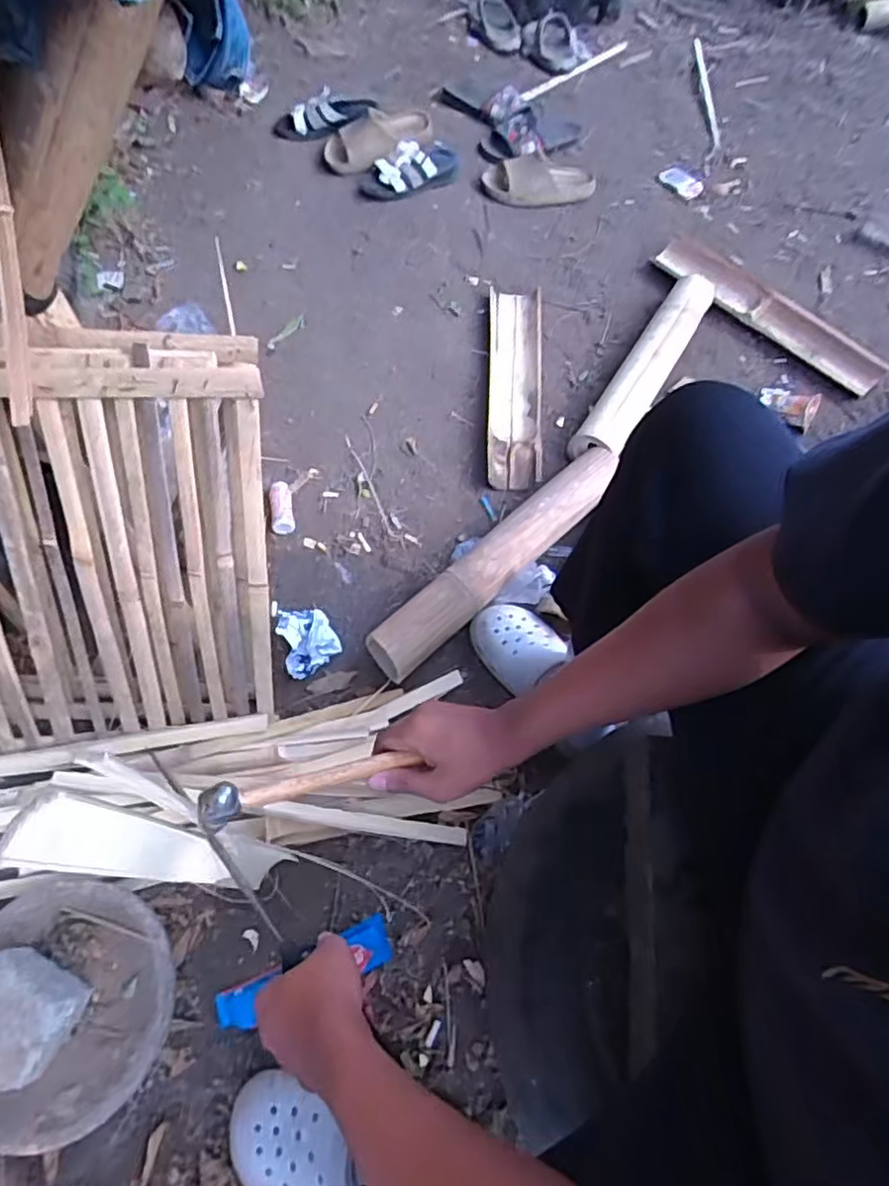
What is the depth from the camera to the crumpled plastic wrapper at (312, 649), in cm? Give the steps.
Opposite edges: (307, 609), (307, 679)
True span across the view ≈ 10.7 cm
Apparent span = 679 - 609 = 70 px
Focal length ≈ 640 px
Depth = focal length * true span / apparent span = 640 * 10.7 / 70 = 97.8 cm
